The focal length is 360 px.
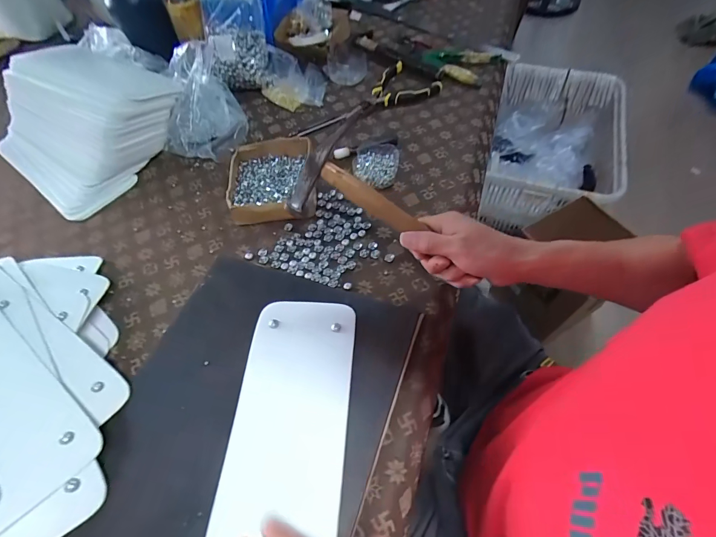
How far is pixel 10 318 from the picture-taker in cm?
41.7

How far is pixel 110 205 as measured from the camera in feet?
1.884

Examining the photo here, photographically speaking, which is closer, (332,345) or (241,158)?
(332,345)

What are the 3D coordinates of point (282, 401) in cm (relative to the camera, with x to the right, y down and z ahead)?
(-8.7, 15.3, 41.6)

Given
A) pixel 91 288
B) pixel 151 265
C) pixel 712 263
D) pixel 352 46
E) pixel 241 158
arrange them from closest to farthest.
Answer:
1. pixel 712 263
2. pixel 91 288
3. pixel 151 265
4. pixel 241 158
5. pixel 352 46

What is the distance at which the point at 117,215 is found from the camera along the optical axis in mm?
562

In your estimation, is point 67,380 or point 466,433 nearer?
point 67,380

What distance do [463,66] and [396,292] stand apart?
20.04 inches

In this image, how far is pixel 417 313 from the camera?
448mm

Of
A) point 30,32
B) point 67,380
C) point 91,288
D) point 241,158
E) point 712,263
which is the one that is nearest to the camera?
point 712,263

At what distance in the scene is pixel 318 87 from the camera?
27.64 inches

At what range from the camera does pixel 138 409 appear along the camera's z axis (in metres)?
0.401

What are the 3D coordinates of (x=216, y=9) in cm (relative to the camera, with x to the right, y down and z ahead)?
(-25.3, -46.1, 64.5)

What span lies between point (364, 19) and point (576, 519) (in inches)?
38.52

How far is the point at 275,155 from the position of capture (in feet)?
1.955

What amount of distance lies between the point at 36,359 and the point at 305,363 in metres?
0.293

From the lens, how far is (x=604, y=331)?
1.167 meters

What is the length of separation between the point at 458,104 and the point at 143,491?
2.384ft

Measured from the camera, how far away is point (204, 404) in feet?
1.316

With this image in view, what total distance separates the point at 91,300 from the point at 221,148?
31.6cm

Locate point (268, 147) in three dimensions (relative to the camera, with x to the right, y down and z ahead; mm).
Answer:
(-144, -195, 586)

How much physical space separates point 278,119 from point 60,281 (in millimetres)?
427

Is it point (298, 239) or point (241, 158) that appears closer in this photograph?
point (298, 239)
